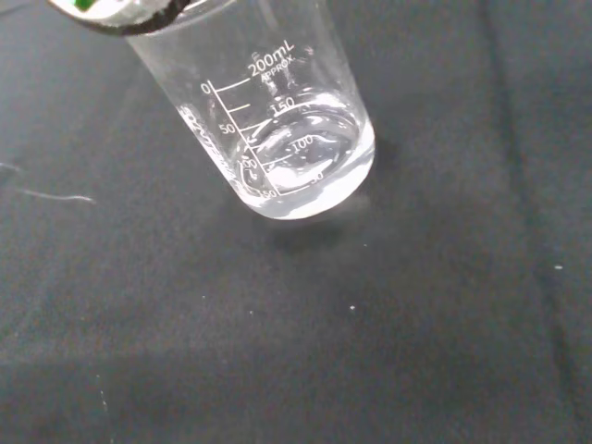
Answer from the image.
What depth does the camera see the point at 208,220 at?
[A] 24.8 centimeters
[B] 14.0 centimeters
A
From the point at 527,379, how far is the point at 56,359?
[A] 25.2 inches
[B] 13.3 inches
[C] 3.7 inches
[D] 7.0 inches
D
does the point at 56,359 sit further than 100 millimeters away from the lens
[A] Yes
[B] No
A
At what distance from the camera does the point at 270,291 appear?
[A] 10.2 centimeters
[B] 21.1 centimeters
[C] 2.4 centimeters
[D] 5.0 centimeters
B
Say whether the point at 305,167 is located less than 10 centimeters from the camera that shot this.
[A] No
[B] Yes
A
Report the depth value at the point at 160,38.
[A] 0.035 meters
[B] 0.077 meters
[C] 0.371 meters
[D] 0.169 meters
D
